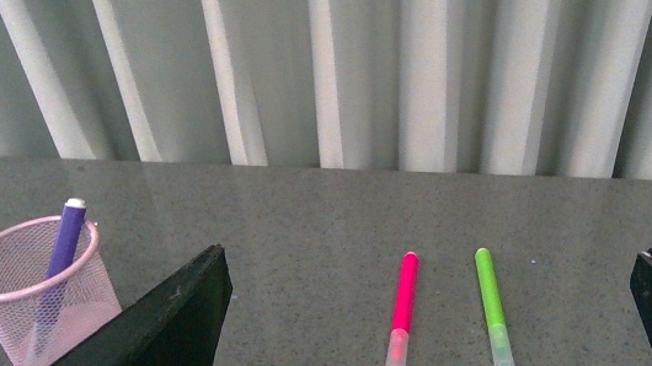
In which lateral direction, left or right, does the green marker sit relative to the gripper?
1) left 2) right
2
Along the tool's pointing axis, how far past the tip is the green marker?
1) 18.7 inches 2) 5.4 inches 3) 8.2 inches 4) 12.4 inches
3
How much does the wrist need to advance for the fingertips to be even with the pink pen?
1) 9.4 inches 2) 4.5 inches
1
